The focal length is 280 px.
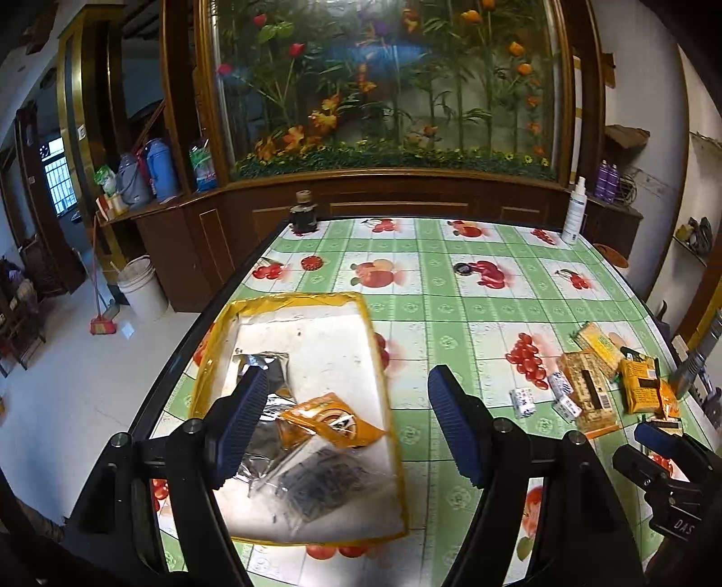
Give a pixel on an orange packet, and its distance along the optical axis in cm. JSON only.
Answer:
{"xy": [334, 422], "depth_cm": 23.8}

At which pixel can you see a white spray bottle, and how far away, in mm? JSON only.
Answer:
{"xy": [574, 212], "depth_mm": 479}

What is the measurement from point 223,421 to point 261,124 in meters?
1.449

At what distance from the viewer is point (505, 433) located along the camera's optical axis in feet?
0.218

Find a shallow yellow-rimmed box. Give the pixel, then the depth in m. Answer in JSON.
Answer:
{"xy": [361, 312], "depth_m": 0.352}

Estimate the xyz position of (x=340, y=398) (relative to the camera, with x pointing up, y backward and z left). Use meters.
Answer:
(-0.109, -0.285, 0.008)

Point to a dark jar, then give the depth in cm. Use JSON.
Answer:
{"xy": [303, 215], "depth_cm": 60.9}

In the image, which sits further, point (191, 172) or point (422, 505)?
point (191, 172)

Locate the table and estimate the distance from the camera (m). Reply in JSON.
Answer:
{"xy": [433, 289], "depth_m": 0.423}

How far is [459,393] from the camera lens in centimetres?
9.0

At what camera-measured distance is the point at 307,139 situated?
115.6cm

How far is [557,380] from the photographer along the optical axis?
9.62 inches

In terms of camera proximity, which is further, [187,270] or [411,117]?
[187,270]

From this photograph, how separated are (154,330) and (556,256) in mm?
2050

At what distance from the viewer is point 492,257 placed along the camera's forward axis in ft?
1.613

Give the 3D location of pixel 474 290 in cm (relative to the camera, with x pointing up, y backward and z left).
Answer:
(1.0, -41.5, -20.5)

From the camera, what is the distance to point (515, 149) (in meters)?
1.080

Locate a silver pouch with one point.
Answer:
[266, 361]

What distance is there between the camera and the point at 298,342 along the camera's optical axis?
351 mm

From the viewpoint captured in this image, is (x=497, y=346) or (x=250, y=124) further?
(x=250, y=124)

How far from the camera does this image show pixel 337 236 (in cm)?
59.9

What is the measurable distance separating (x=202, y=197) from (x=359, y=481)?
1.455 m

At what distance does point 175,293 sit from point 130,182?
2.527 feet
